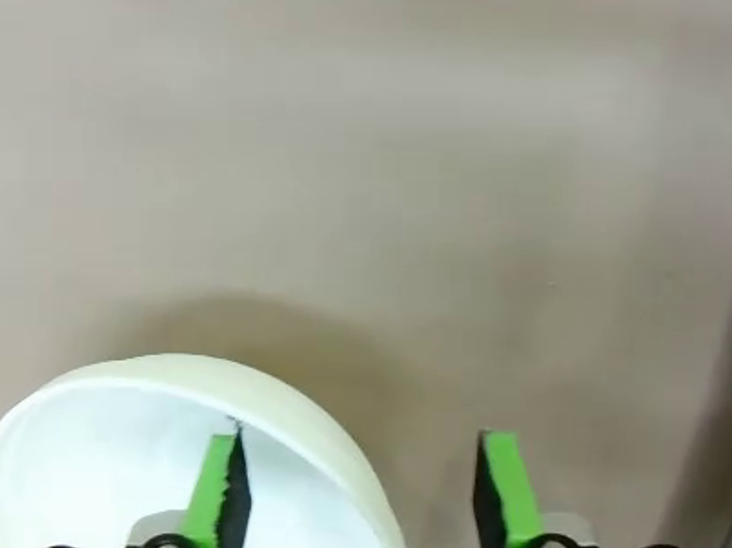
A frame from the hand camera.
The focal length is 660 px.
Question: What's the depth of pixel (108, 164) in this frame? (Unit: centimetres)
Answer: Around 17 cm.

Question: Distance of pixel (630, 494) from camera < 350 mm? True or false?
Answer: true

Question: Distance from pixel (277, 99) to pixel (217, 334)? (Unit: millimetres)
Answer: 65 mm or so.

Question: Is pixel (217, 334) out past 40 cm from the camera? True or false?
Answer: false

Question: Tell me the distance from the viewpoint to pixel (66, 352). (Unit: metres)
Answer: Roughly 0.19 m from the viewpoint.

